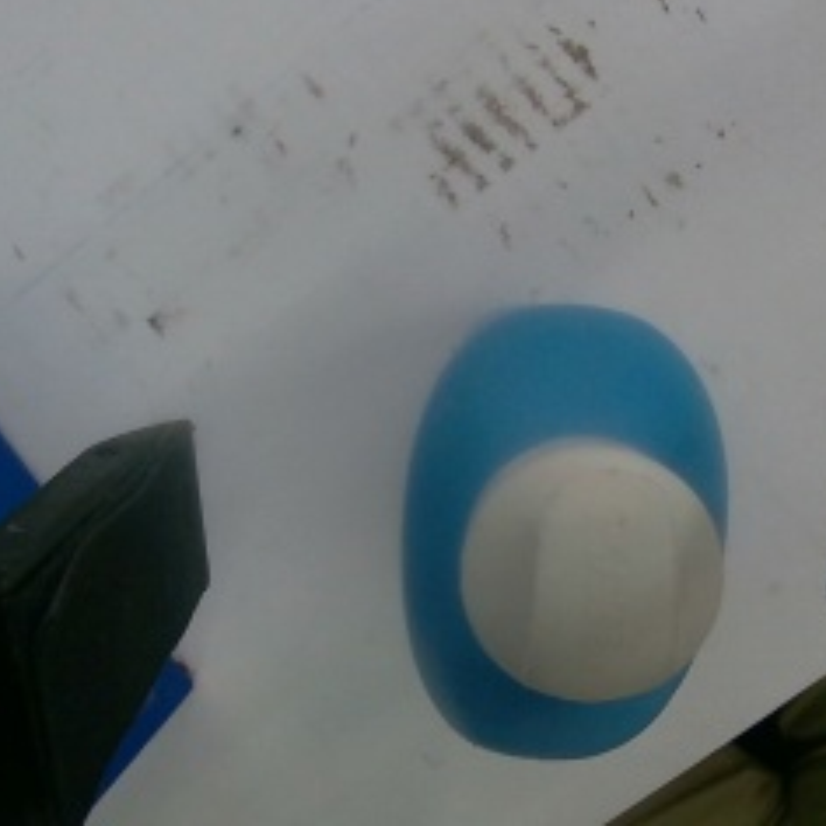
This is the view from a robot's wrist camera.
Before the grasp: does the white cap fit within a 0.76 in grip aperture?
no
